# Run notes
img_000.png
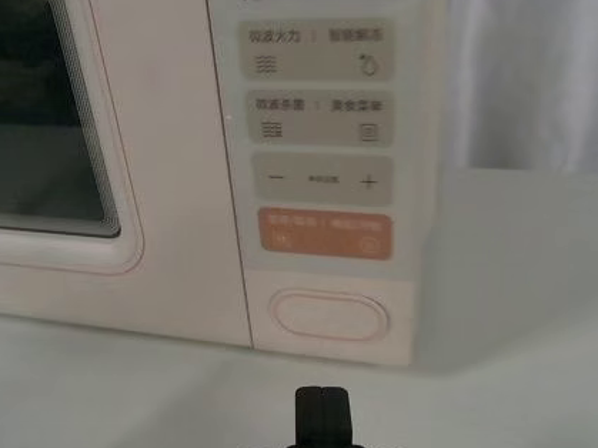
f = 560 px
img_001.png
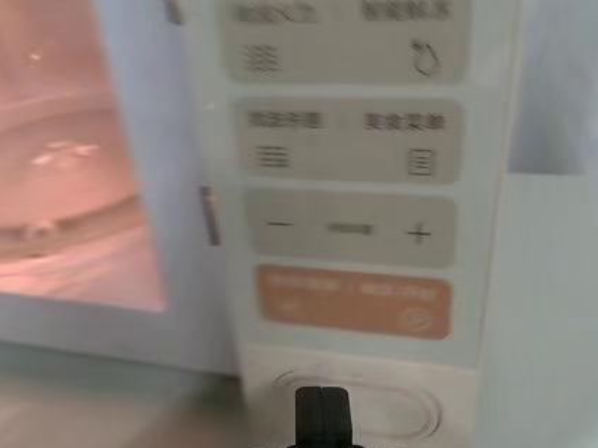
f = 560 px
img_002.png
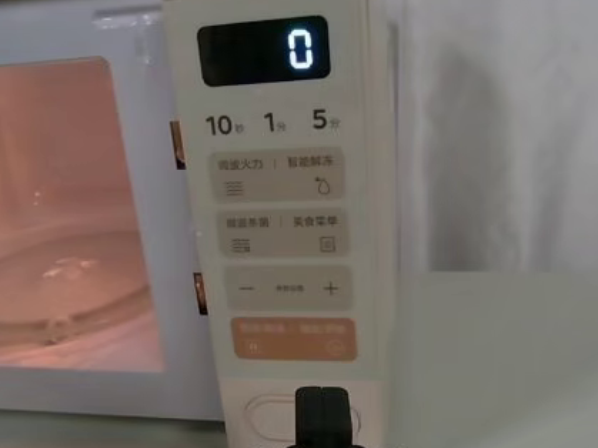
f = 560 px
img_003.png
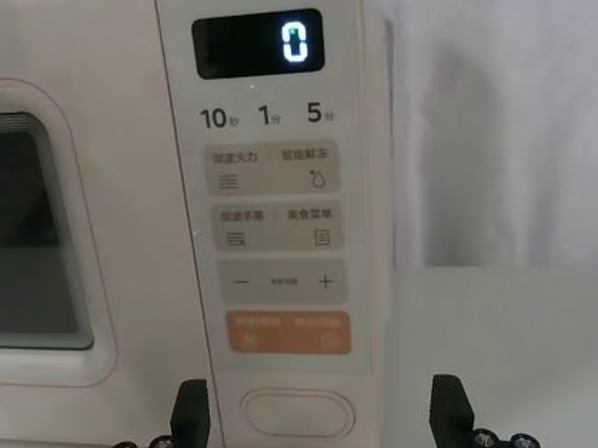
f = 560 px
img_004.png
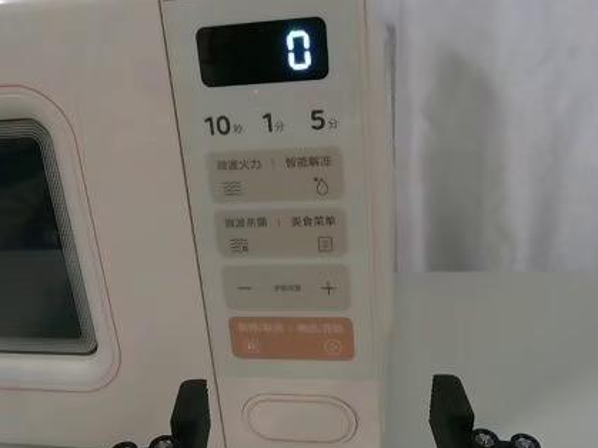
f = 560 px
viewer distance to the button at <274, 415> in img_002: 28 centimeters
